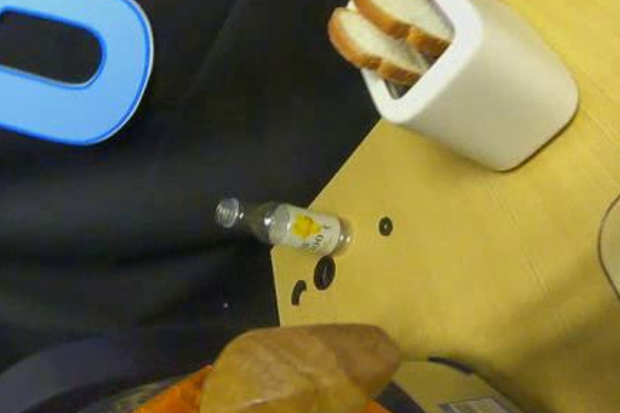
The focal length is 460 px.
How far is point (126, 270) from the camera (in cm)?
88.0
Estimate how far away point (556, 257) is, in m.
0.33
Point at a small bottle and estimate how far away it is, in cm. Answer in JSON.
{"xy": [282, 223], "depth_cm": 60.6}
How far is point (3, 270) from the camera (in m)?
0.83
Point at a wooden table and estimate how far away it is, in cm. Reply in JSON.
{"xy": [475, 269], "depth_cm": 42.0}
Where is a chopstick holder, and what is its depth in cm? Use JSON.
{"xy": [489, 83], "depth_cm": 30.7}
